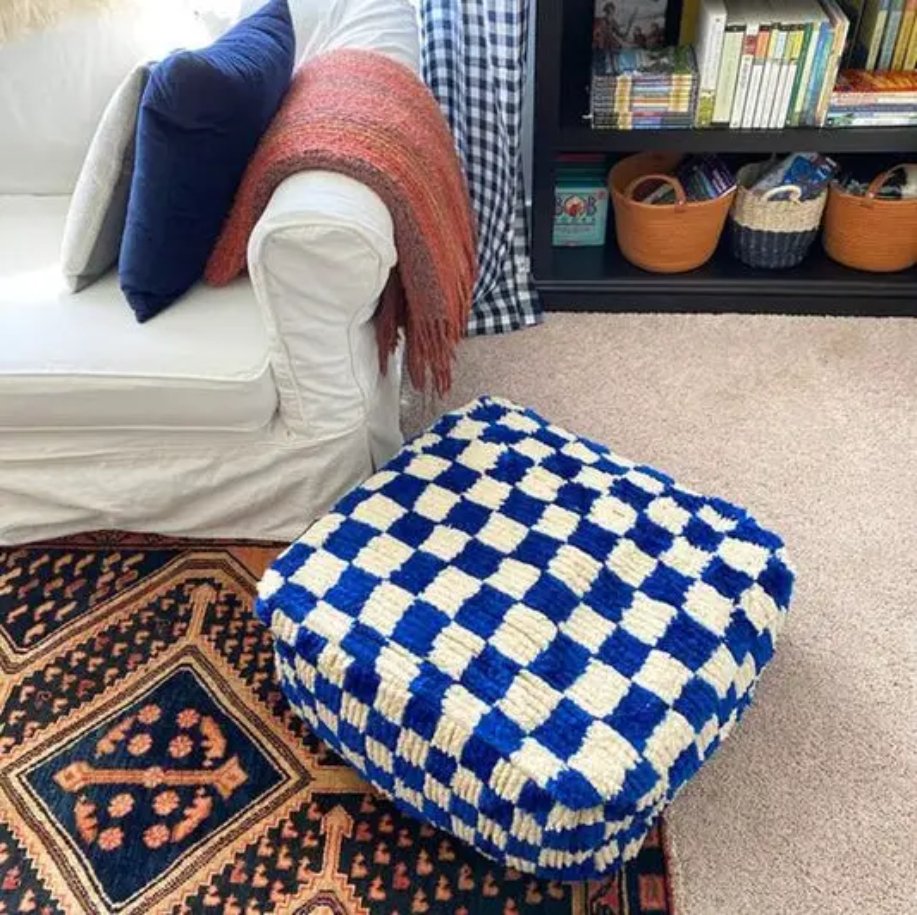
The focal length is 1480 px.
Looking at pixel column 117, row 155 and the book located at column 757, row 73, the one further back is the book located at column 757, row 73.
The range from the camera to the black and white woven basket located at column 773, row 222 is 2.98 meters.
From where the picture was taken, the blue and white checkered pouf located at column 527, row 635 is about 2.09 meters away.
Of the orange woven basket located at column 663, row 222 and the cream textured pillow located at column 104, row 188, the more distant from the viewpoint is the orange woven basket.
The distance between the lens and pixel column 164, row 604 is 2.53 meters.
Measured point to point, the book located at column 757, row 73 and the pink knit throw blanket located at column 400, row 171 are 0.86 meters apart.
